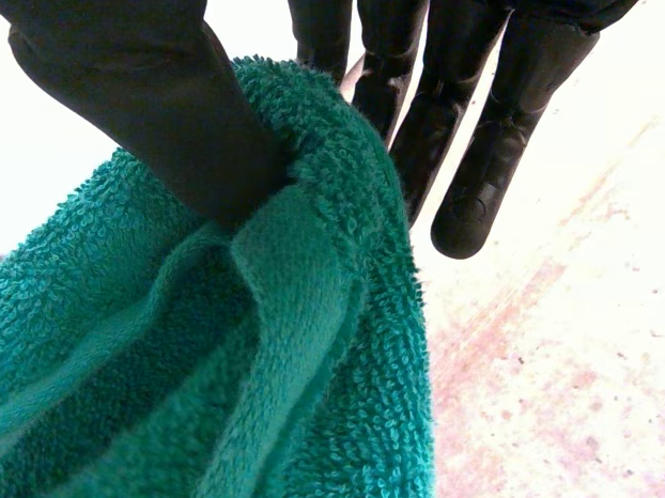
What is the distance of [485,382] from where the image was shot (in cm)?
62.7

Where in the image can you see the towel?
(204, 367)

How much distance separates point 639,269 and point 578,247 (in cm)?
8.0

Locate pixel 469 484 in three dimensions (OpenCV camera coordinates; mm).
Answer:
(194, 333, 594)

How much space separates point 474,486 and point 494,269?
31.7cm

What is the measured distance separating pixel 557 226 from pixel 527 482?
0.370 meters

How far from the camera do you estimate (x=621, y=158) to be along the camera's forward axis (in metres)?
0.641

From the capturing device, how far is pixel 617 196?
0.628 m

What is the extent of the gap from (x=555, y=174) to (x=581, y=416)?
1.192ft

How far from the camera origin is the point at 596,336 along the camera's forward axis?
0.584 meters

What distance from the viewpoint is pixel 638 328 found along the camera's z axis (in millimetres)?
565

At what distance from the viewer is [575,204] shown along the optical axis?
2.132ft

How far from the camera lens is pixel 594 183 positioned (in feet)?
2.122

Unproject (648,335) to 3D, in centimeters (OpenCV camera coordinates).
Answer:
(41.9, 11.4, 55.8)

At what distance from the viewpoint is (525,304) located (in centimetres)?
63.7
